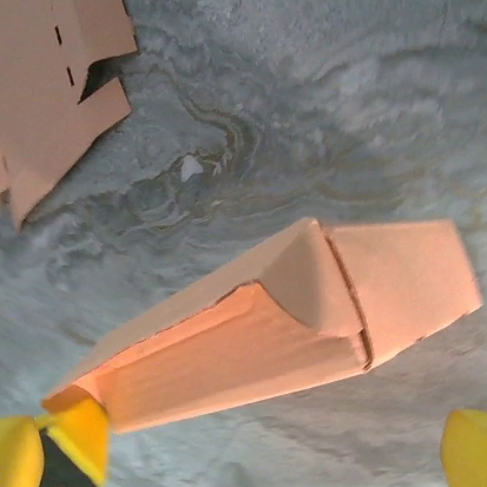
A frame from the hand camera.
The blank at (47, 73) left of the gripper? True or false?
true
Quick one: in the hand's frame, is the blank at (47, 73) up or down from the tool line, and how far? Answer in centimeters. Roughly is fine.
Move 5 cm up.
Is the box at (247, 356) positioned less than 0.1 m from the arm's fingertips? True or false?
true
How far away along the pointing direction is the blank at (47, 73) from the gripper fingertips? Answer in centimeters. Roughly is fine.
About 39 cm along the axis.
